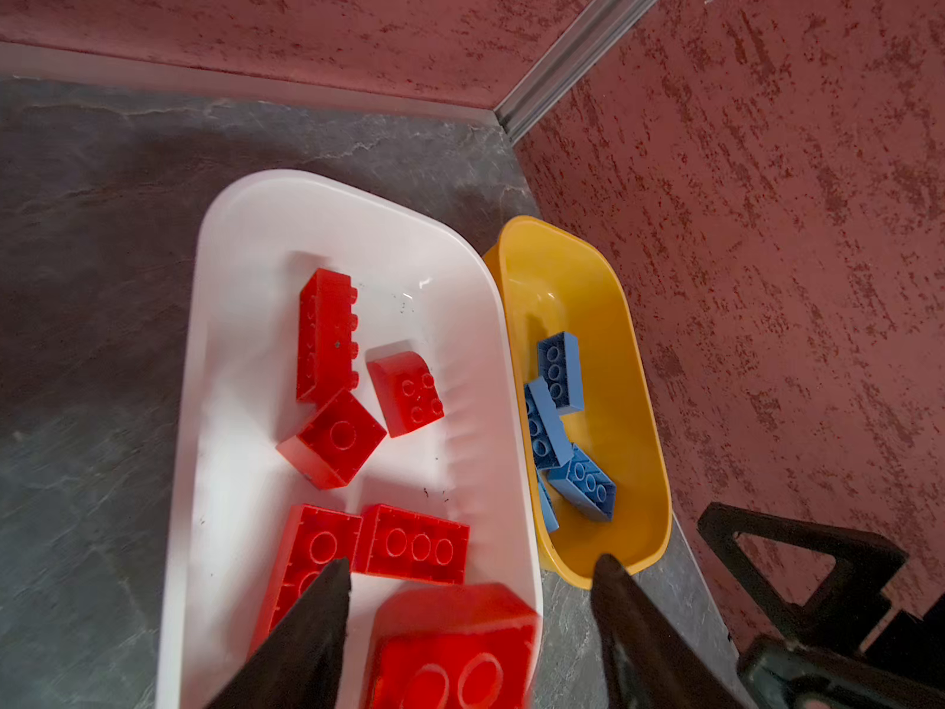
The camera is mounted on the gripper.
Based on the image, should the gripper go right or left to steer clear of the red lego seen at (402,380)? right
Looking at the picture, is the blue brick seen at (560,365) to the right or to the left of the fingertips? right
